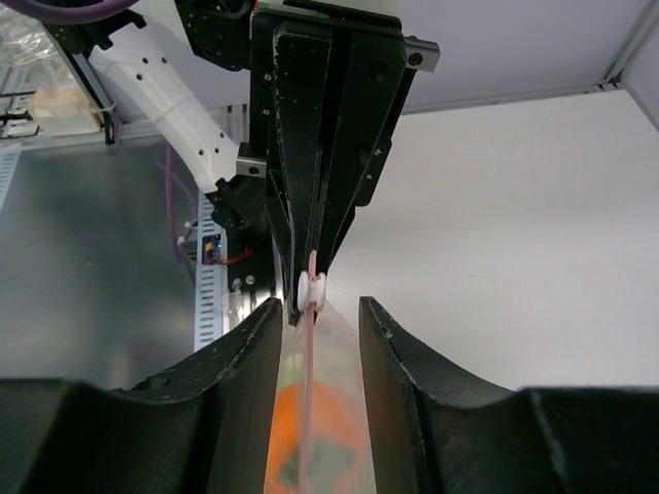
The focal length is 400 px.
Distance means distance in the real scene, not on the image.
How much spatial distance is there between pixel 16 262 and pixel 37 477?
2.504 feet

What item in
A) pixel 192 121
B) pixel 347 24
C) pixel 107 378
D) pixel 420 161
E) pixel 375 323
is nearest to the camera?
pixel 375 323

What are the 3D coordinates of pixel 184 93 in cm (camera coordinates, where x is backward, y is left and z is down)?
(-46.6, 16.8, -18.3)

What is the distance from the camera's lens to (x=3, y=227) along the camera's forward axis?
664 mm

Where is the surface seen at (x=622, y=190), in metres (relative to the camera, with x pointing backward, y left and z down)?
(-0.669, -0.492, -0.100)

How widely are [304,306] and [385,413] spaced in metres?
0.09

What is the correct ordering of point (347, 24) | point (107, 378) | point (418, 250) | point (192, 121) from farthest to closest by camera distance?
1. point (418, 250)
2. point (107, 378)
3. point (192, 121)
4. point (347, 24)

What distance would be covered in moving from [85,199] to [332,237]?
668 mm

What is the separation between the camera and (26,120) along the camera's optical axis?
0.79 metres

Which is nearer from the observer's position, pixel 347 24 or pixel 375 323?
pixel 375 323

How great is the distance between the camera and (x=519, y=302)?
1.886ft

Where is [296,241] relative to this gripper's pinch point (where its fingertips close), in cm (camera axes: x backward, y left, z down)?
(-2.7, 1.1, -2.4)

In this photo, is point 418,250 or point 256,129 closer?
point 256,129

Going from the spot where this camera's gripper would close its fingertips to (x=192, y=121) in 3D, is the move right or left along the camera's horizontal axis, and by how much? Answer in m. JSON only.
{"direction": "left", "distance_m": 0.158}

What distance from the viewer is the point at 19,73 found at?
859 mm

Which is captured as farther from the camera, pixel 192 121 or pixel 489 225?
pixel 489 225

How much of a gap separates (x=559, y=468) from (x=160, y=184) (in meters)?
0.75

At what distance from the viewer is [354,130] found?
6.61 inches

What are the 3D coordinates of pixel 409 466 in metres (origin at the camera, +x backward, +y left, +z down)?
(-0.066, -0.013, 0.036)

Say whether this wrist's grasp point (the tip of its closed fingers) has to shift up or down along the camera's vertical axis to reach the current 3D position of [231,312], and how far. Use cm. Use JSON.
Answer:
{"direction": "down", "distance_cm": 6.8}

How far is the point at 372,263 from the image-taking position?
0.61m

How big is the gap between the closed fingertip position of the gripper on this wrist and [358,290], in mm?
447

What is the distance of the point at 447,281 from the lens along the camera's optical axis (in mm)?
594

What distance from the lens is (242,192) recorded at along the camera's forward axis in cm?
51.4

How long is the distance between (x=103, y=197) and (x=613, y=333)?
81.9 centimetres

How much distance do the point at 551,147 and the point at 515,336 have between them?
37.8 centimetres

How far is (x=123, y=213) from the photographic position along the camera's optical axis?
0.67 meters
